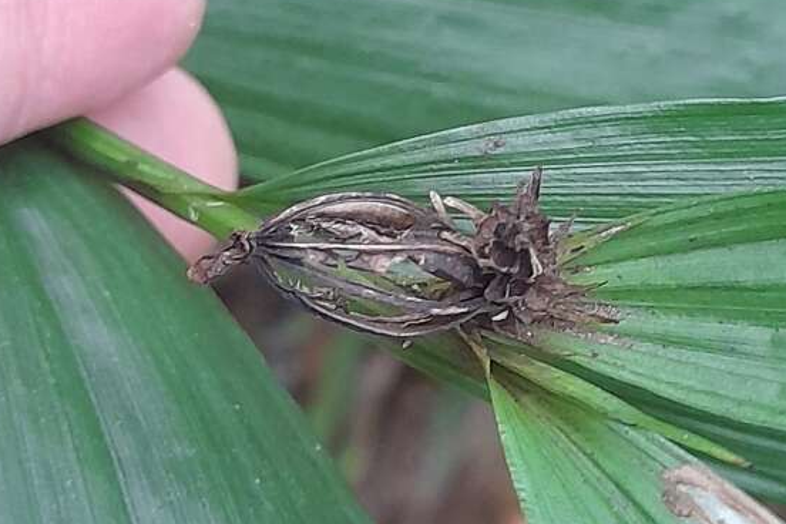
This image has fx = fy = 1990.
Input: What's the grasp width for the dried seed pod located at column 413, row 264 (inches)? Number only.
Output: 0.4
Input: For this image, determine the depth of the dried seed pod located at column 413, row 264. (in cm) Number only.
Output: 13.5
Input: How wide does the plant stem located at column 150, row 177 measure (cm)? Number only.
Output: 0.3
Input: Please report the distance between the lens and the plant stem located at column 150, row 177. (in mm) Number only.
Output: 153
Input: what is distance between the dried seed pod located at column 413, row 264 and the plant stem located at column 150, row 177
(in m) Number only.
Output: 0.029
